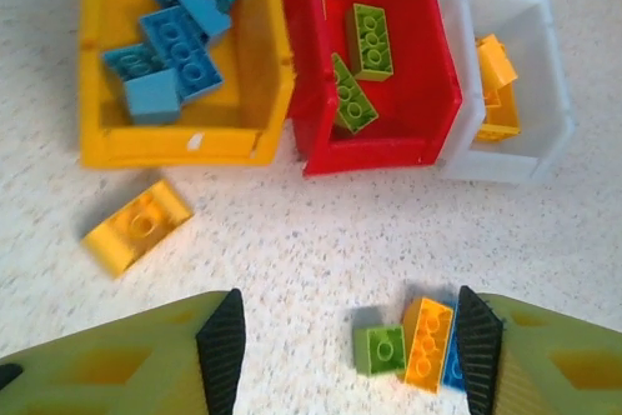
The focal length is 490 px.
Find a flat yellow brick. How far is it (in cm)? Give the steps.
Location: (136, 224)
Endpoints: (121, 207), (153, 246)
Size in pixels = √((153 - 121)² + (246 - 207)²) = 50 px
True size ≈ 3.0 cm
Depth = focal length · true size / size in pixels = 490 · 3.0 / 50 = 29.4 cm
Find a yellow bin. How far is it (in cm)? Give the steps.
Location: (182, 145)
Endpoints: (80, 11), (282, 11)
Size in pixels = 282 - 80 = 202 px
True size ≈ 11.9 cm
Depth = focal length · true size / size in pixels = 490 · 11.9 / 202 = 28.9 cm
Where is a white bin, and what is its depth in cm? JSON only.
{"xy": [495, 166], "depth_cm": 43.1}
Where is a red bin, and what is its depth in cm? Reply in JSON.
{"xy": [376, 151], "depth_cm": 37.1}
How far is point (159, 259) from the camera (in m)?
0.313
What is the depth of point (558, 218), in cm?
51.3
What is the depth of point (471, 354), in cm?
8.6
